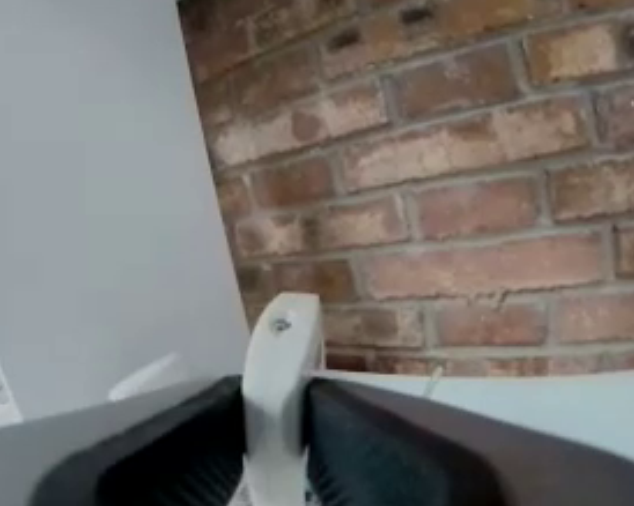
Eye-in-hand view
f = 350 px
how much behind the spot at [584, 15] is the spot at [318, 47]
10.7 cm
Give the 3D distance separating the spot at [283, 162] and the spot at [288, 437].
32.3 cm
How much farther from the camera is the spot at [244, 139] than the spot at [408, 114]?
8.7 cm
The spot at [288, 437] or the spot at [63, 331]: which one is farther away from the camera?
the spot at [63, 331]
